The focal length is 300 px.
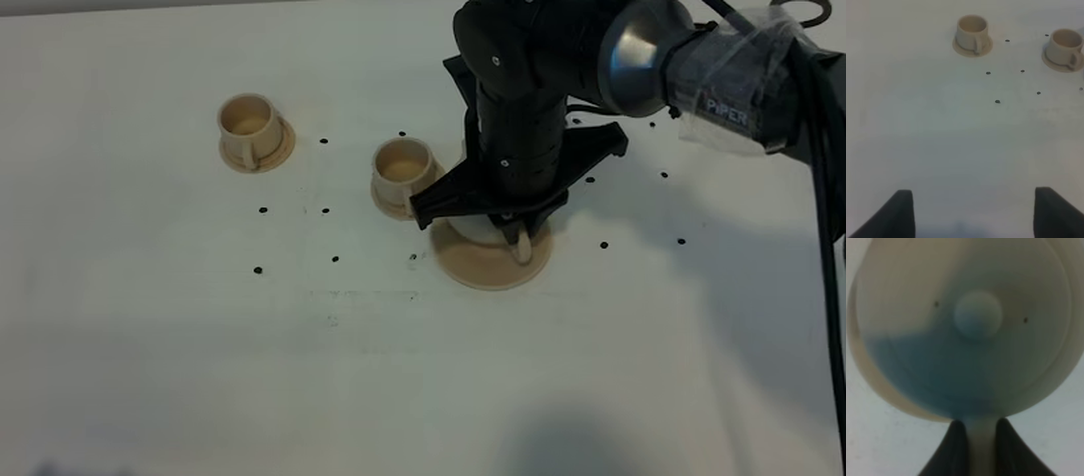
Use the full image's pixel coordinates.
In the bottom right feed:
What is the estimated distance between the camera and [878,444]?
193mm

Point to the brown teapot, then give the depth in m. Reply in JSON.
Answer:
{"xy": [975, 337], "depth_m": 0.162}

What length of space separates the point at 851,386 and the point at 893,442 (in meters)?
0.04

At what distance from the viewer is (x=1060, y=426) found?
0.20 meters

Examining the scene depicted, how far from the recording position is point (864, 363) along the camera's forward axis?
170 mm

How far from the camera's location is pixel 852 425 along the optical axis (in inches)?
7.36

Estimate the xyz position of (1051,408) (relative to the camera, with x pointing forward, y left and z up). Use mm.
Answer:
(192, -55, -33)

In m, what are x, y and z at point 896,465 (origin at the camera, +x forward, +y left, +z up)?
(0.200, 0.045, -0.071)

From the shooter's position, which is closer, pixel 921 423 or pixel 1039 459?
pixel 1039 459

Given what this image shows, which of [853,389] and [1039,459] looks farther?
[853,389]

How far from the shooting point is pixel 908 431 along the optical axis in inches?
7.47

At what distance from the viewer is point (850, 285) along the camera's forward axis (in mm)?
154

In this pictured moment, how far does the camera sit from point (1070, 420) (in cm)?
19.8

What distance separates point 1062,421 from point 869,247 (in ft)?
0.50

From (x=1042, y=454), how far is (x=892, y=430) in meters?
0.10

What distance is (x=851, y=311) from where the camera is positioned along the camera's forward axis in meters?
0.16

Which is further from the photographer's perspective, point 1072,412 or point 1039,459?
point 1072,412

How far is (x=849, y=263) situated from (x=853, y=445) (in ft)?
0.37
